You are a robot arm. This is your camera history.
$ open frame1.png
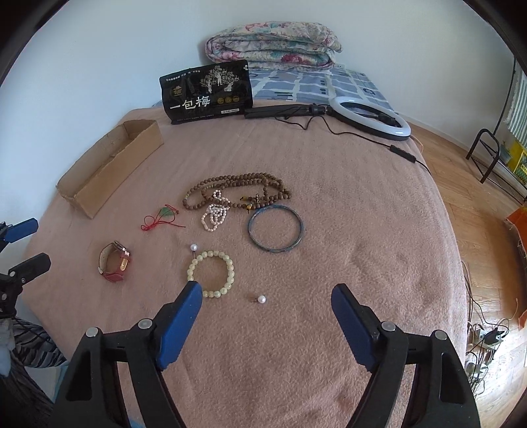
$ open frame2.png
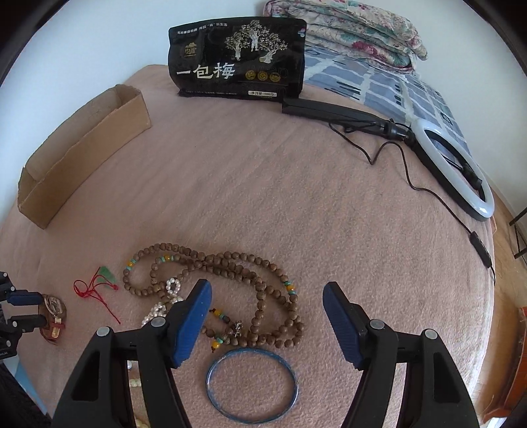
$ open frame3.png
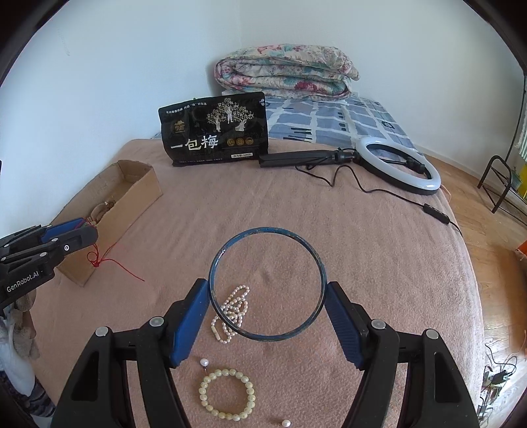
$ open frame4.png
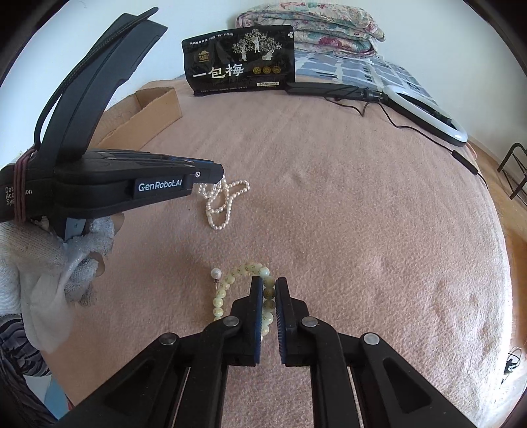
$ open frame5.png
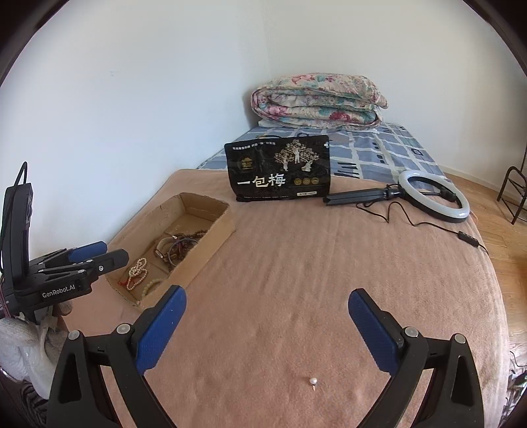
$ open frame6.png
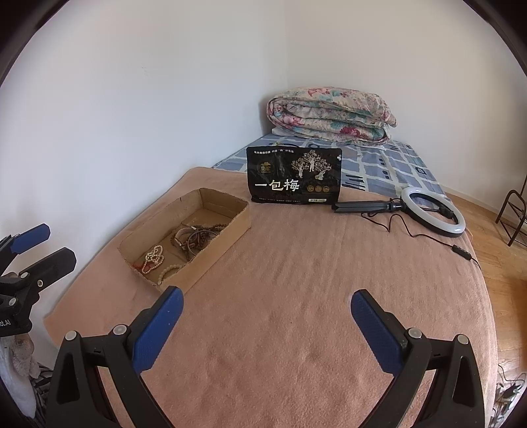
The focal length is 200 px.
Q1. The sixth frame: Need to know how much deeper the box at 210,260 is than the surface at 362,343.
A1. 0.122 metres.

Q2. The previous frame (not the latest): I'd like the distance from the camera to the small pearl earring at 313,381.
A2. 0.192 metres.

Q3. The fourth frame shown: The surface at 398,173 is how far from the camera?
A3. 0.213 metres.

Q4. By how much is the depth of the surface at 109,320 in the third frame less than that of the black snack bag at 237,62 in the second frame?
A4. 0.044 metres.

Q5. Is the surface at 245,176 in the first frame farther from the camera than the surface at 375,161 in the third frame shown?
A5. No.

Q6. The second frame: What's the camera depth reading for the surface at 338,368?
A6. 0.126 metres.

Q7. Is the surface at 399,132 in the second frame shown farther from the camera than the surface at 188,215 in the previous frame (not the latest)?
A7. No.

